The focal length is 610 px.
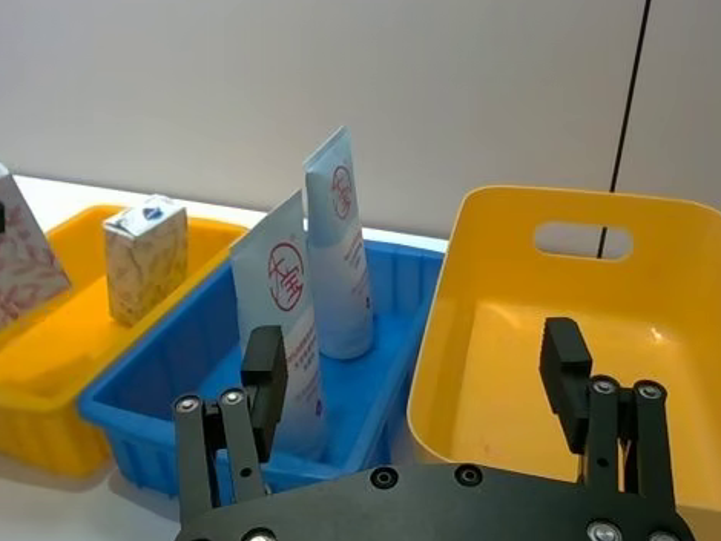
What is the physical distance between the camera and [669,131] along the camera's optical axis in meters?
0.54

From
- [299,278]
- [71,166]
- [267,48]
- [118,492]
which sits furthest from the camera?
[71,166]

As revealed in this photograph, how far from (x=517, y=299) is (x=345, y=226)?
0.551 ft

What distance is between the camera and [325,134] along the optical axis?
0.65 metres

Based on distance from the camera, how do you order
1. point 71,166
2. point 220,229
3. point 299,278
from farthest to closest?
point 71,166 > point 220,229 > point 299,278

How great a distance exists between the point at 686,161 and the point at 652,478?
0.50 m

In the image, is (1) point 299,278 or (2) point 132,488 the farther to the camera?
(2) point 132,488

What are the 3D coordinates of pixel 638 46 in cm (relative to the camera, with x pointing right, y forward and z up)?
(24.3, 51.2, 19.6)

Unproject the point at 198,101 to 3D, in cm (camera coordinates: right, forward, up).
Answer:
(-17.9, 67.8, 18.8)

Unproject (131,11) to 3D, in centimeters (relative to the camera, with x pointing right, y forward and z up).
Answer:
(-24.4, 65.0, 27.7)

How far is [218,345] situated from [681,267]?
0.35 meters

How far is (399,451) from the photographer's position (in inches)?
14.94

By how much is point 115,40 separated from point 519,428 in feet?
1.93

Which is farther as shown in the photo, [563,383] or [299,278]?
[299,278]

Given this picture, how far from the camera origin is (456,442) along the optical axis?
0.39 m

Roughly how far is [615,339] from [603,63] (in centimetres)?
25.1

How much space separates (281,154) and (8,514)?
43.1cm

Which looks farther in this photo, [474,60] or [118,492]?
[474,60]

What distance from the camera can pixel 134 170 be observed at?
75.5cm

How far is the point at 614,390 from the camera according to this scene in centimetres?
15.1

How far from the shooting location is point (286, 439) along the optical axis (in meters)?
0.35

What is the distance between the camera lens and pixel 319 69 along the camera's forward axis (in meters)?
0.61

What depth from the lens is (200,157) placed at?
0.71 meters
